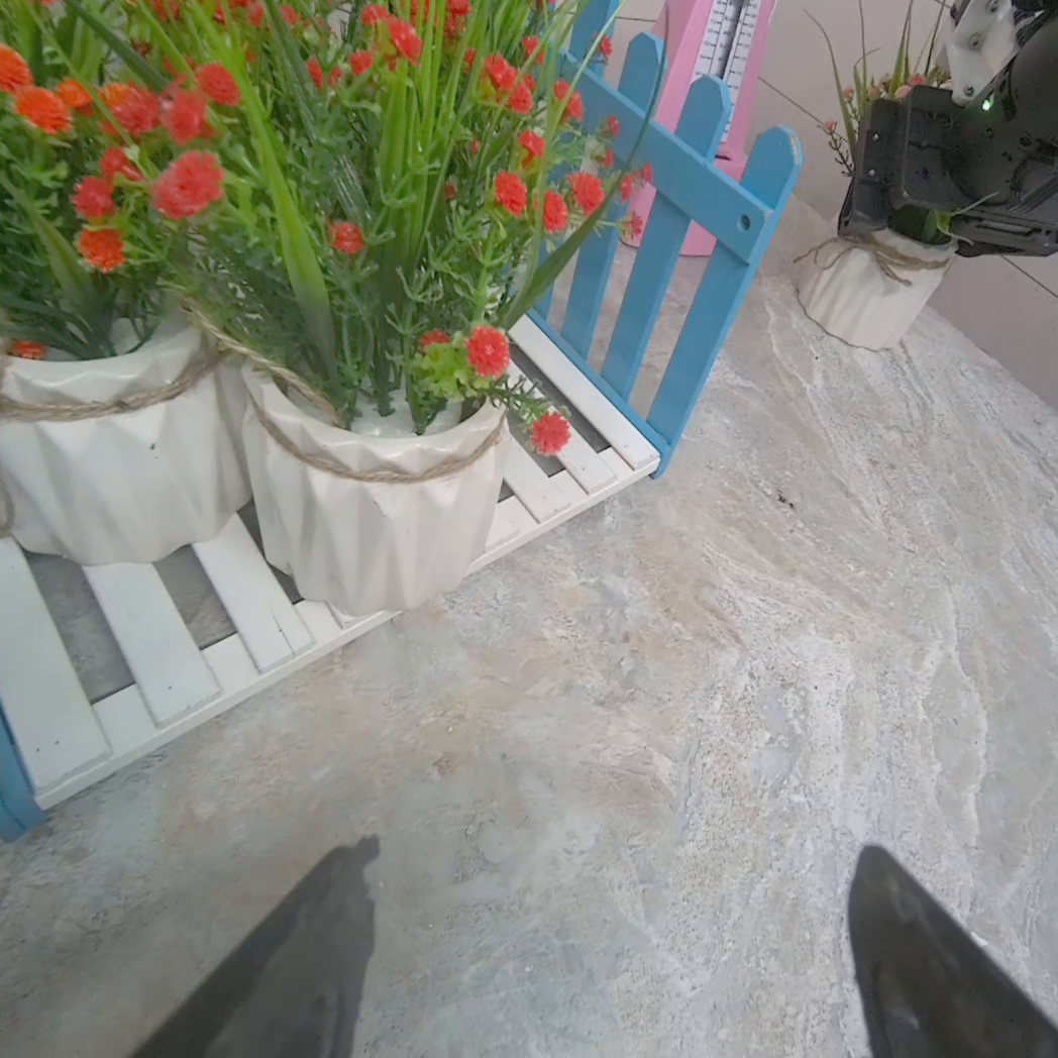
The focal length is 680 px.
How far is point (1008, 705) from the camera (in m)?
0.325
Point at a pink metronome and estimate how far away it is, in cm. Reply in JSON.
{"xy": [715, 12], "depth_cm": 42.1}
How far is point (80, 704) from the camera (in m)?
0.210
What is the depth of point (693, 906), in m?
0.234
